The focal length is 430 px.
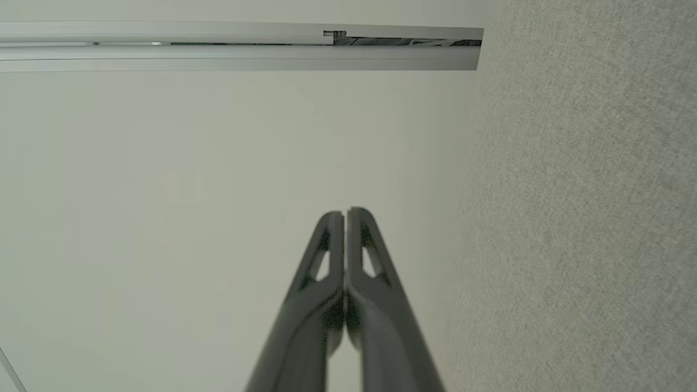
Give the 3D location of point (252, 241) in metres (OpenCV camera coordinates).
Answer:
(-0.185, 0.086, 0.830)

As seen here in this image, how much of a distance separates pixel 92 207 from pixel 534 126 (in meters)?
0.779

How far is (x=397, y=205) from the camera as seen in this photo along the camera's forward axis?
2.618ft

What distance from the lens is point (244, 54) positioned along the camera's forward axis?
67.1 cm

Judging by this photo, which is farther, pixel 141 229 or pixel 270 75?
pixel 141 229

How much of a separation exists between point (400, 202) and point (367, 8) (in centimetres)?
33.7

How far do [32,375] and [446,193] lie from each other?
1.025 m

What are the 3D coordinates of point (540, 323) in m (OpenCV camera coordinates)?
(0.120, 0.080, 0.275)

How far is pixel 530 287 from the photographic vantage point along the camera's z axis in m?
0.291

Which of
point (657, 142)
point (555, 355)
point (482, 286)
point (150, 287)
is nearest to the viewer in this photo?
point (657, 142)

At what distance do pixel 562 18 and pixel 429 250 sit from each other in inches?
24.56

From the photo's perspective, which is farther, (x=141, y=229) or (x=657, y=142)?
(x=141, y=229)

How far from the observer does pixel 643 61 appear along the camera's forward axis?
18.8 centimetres

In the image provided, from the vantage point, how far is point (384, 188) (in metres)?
0.781

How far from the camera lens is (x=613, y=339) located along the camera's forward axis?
0.205 m

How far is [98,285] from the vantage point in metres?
0.871

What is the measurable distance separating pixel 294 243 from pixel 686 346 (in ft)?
2.324

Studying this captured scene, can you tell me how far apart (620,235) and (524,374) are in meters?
0.140

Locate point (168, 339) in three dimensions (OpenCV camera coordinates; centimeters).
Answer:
(-39.4, 31.4, 94.6)

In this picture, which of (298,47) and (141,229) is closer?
(298,47)

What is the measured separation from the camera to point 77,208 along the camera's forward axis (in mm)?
789

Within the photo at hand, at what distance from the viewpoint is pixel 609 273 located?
0.686 feet

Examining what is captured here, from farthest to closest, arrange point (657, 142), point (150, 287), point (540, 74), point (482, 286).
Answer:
1. point (150, 287)
2. point (482, 286)
3. point (540, 74)
4. point (657, 142)
